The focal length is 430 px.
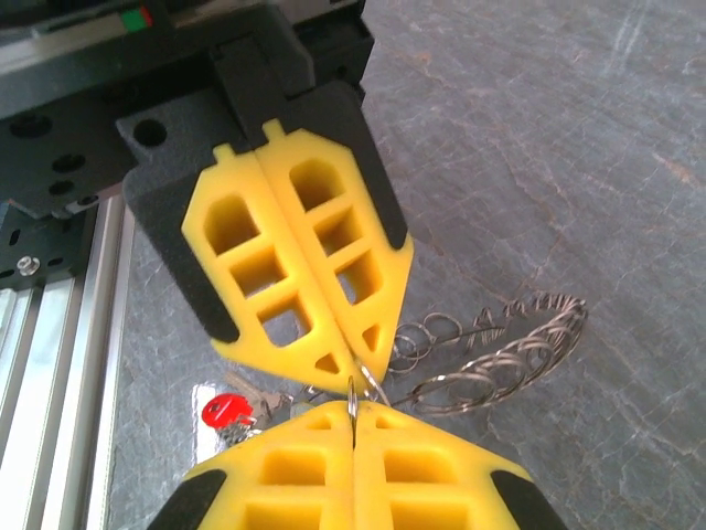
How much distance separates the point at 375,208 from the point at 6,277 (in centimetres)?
32.7

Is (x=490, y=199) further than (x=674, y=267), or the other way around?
(x=490, y=199)

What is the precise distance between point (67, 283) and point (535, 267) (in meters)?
0.320

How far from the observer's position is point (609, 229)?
27.9 cm

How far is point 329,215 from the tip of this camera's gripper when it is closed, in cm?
4.6

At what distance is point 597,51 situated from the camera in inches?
15.37

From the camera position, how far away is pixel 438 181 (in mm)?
320

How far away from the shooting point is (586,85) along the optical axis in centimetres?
36.4

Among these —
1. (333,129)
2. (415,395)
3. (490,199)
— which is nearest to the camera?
(333,129)

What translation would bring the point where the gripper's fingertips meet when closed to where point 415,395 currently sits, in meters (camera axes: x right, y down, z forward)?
(0.030, 0.036, 0.134)

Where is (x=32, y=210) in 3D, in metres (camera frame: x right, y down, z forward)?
(-0.079, -0.012, 0.103)

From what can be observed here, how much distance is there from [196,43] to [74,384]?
0.834 ft

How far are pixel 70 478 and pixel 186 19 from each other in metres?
0.247

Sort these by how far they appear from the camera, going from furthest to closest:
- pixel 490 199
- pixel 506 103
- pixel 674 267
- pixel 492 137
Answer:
pixel 506 103
pixel 492 137
pixel 490 199
pixel 674 267

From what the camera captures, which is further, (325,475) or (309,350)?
(309,350)

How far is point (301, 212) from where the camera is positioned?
92 mm

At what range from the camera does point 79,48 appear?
80 mm

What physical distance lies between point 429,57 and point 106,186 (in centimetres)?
37.5

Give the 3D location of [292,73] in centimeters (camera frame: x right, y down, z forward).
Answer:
(-1.3, -3.9, 9.0)

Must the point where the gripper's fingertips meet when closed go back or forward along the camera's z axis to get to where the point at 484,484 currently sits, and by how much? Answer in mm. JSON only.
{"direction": "back", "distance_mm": 33}

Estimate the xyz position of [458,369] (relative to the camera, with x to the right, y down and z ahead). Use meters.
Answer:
(0.056, 0.060, 0.238)

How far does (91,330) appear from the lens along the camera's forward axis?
0.919ft

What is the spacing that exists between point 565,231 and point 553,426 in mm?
128

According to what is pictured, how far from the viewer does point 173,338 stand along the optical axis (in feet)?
0.884

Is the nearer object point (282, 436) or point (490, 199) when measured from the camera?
point (282, 436)

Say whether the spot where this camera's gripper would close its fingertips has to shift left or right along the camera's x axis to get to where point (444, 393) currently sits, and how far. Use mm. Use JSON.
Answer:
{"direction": "right", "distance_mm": 46}

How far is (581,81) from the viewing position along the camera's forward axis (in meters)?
0.369
